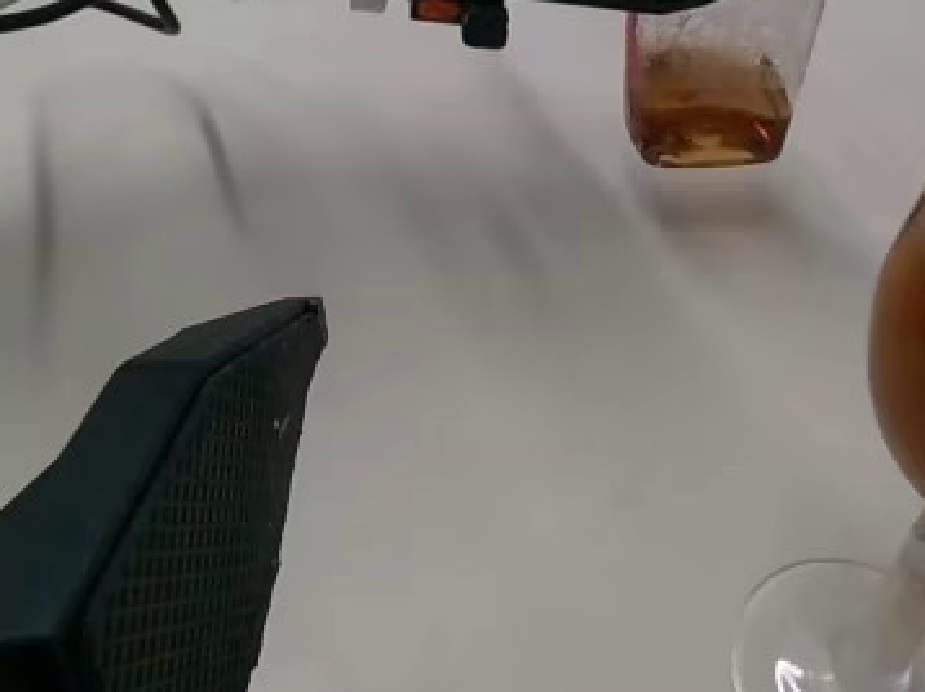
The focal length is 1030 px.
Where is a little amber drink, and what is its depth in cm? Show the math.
Location: (706, 112)
Edges: (629, 108), (791, 108)
Span in pixels = 791 - 629 = 162 px
Real span ≈ 6.2 cm
Distance = focal length × real span / span in pixels = 1030 × 6.2 / 162 = 39.4 cm
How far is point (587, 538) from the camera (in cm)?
27.5
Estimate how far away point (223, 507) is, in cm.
7.6
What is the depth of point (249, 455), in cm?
8.2
